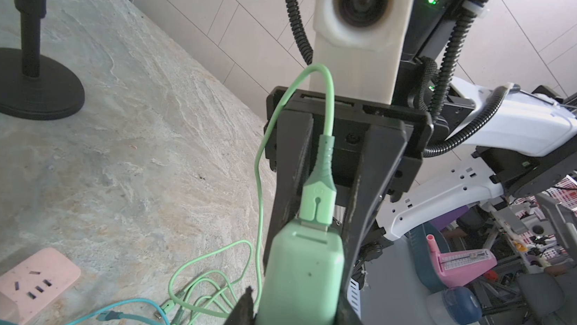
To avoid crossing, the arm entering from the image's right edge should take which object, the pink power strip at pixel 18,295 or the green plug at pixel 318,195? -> the green plug
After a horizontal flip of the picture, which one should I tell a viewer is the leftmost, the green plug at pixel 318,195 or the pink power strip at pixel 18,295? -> the green plug
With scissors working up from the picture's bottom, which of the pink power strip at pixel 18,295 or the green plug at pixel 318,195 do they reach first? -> the pink power strip
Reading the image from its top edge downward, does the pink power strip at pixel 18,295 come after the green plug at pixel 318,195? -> yes
